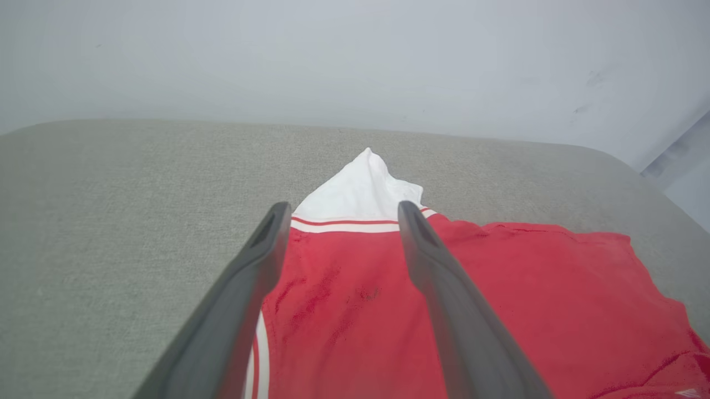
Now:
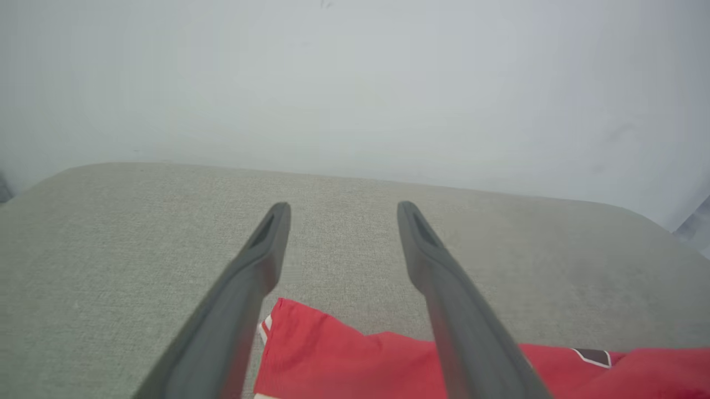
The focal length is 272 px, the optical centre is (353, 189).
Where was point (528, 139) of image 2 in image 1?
[515, 80]
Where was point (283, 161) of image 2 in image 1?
[254, 110]
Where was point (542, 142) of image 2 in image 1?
[529, 83]
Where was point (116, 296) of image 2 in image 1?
[81, 279]
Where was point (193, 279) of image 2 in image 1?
[163, 254]
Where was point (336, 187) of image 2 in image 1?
[313, 139]
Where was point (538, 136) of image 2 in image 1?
[526, 76]
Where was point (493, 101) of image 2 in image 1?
[482, 36]
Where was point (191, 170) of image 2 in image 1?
[148, 127]
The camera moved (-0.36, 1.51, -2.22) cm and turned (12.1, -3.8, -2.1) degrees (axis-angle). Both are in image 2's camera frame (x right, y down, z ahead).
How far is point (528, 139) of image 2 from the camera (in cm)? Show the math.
Match in image 1: (515, 80)
Lens distortion: small
Without the rotation = (515, 80) rotated by (-12.1, 3.8, 2.1) degrees = (533, 145)
Parallax in y = 145 - 139 = 6 px, too small to triangulate
Depth by eye ≈ 63.0 cm
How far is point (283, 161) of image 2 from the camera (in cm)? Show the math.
Match in image 1: (254, 110)
Lens distortion: small
Without the rotation = (254, 110) rotated by (-12.1, 3.8, 2.1) degrees = (279, 168)
Parallax in y = 168 - 161 = 7 px, too small to triangulate
Depth by eye ≈ 60.1 cm
